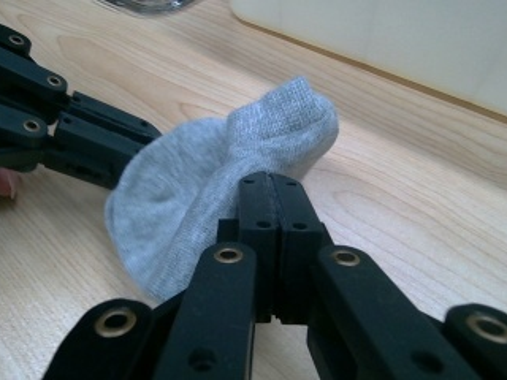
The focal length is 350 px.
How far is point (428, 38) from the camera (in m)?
0.16
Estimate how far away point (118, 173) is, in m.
0.14
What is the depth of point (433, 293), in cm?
11.9
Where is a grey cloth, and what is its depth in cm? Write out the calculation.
Position in the image: (173, 197)
Endpoints: (122, 257), (306, 83)
Size in the image = sqrt((306 - 122)**2 + (257 - 83)**2) = 253 px
Physical size ~ 7.4 cm
Distance = focal length * physical size / size in the image = 350 * 7.4 / 253 = 10.2 cm
